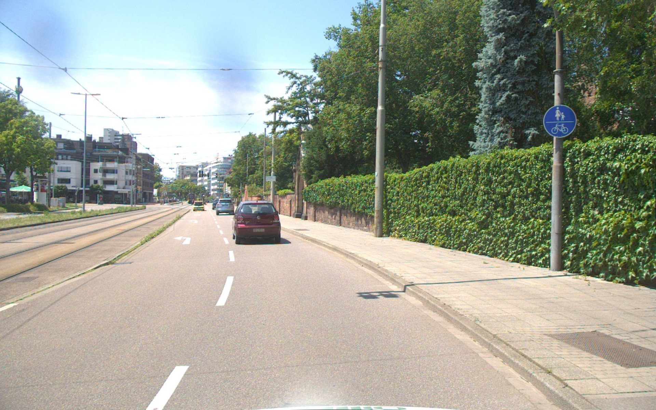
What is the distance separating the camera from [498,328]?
627cm

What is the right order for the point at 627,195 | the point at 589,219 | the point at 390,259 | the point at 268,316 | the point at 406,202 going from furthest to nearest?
the point at 406,202
the point at 390,259
the point at 589,219
the point at 627,195
the point at 268,316

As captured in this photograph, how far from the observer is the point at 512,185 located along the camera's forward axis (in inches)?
491

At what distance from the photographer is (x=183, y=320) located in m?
7.32

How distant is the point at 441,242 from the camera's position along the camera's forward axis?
52.9ft

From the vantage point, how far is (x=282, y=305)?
26.1ft

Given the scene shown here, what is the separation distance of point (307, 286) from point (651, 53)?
7612 mm

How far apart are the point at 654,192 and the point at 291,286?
6.10 meters

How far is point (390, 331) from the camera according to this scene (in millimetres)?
6417

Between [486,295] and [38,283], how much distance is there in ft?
26.5

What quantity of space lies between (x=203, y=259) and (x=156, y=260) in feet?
4.23

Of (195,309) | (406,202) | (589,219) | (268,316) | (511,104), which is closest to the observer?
(268,316)

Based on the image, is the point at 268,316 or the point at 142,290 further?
the point at 142,290

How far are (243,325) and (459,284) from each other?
13.4 ft

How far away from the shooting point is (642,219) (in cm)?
893

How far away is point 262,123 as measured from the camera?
137 feet

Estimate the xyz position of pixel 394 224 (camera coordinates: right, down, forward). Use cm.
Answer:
(229, 81, 2067)

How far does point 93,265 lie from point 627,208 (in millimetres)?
11624

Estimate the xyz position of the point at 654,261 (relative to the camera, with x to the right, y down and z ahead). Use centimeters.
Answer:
(504, 90, 865)

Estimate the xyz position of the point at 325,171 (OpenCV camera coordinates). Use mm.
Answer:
(-513, -1861, 35364)

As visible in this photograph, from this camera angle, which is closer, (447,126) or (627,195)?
(627,195)

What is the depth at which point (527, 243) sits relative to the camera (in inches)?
472

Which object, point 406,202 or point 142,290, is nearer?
point 142,290
